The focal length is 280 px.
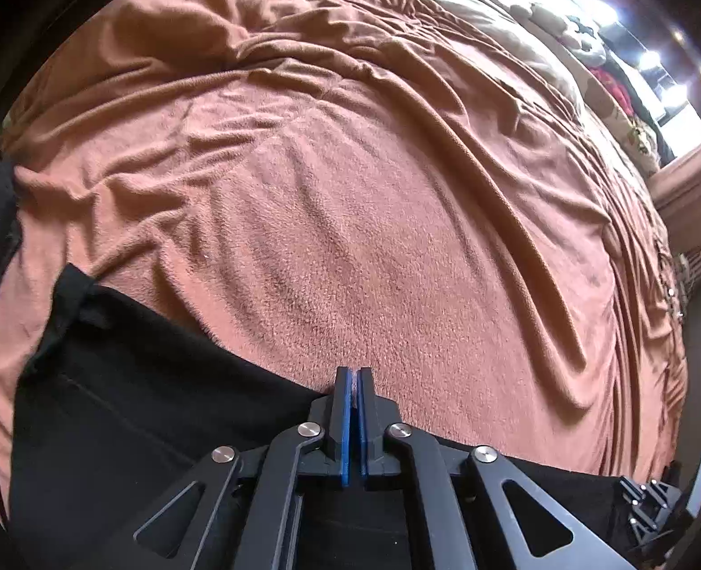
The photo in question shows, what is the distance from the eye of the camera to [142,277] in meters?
0.106

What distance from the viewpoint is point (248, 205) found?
0.136m

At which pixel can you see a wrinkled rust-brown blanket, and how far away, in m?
[371,195], 0.160 m

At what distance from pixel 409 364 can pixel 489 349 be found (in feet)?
0.184

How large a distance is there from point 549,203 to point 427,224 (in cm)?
17.1

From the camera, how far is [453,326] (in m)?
0.144

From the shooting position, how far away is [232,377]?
102 millimetres

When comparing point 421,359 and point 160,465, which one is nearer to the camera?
point 160,465

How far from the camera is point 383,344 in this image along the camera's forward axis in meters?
0.130

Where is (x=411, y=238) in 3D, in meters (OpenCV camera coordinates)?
(0.035, -0.027, 0.157)

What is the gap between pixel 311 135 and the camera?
0.546 feet

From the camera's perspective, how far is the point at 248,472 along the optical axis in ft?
0.196

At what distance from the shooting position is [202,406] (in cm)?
9.5

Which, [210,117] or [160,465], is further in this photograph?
[210,117]

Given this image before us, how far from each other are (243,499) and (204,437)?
47 mm

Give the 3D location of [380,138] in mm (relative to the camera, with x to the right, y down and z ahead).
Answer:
(22, -110, 183)

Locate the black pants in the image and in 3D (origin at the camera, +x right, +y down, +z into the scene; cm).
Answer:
(139, 396), at (-9.5, 4.8, 8.8)

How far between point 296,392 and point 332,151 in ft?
0.475

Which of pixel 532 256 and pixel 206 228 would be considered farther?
pixel 532 256
